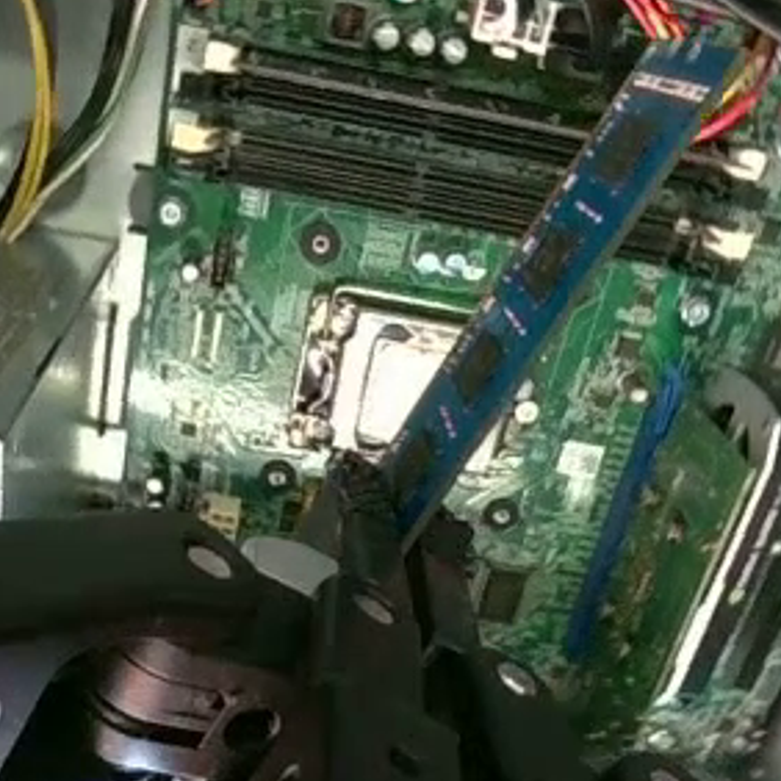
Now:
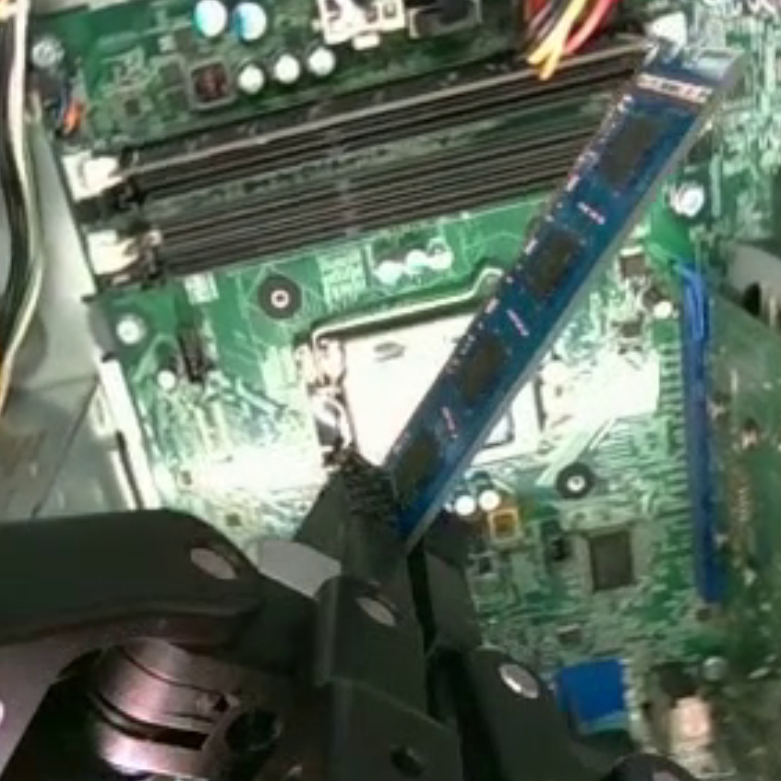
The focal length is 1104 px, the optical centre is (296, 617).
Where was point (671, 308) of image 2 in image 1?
[645, 397]
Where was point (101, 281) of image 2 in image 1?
[165, 155]
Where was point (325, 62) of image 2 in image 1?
[458, 52]
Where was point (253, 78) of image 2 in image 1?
[389, 36]
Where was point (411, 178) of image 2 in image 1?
[480, 189]
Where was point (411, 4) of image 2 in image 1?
[555, 38]
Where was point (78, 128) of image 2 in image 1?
[209, 5]
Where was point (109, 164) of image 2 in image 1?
[230, 52]
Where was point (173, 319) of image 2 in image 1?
[216, 220]
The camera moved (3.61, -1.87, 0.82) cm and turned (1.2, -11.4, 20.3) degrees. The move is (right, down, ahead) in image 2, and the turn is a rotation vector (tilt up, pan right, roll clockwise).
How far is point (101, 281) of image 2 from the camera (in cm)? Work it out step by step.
Same point in image 1: (165, 155)
Lens distortion: small
Corrected for the turn = (165, 155) rotated by (-1.2, 11.4, -20.3) degrees = (237, 223)
Shift in x = 237 - 101 = 136 px
Pixels from centre = 237 - 296 = -59 px
Depth = (focal length · move right - pixels from centre · move ahead) / shift = (1104 · 3.61 - (-59) · 0.82) / 136 = (3985.44 - (-48.38)) / 136 = 4033.82 / 136 = 29.7 cm
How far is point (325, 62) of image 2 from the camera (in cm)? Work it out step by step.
Same point in image 1: (458, 52)
Lens distortion: small
Corrected for the turn = (458, 52) rotated by (-1.2, 11.4, -20.3) degrees = (472, 3)
Shift in x = 472 - 325 = 147 px
Pixels from centre = 472 - 296 = 176 px
Depth = (focal length · move right - pixels from centre · move ahead) / shift = (1104 · 3.61 - 176 · 0.82) / 147 = (3985.44 - 144.32) / 147 = 3841.12 / 147 = 26.1 cm
